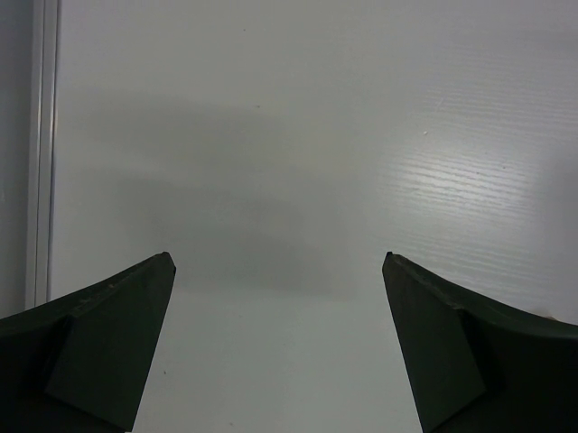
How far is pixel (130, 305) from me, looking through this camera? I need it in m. Measured from the camera, pixel (130, 305) is 0.11 m away.
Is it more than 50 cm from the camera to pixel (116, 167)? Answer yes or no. no
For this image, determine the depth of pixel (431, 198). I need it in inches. The camera is separated from pixel (431, 198) by 10 in.
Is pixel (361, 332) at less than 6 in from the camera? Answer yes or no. no
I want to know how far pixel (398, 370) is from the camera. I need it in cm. The range from the camera to pixel (398, 370) is 26 cm.
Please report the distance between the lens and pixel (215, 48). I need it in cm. The distance from the camera to pixel (215, 48) is 25 cm.
